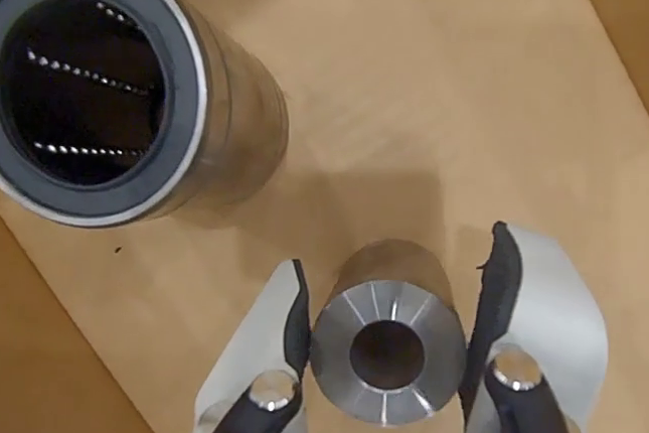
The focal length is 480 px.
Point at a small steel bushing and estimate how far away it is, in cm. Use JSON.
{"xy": [381, 355], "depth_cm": 10.9}
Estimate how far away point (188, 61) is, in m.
0.08
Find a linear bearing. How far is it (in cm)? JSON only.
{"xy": [78, 85], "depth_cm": 10.4}
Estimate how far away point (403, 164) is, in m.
0.15
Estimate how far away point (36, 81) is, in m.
0.09
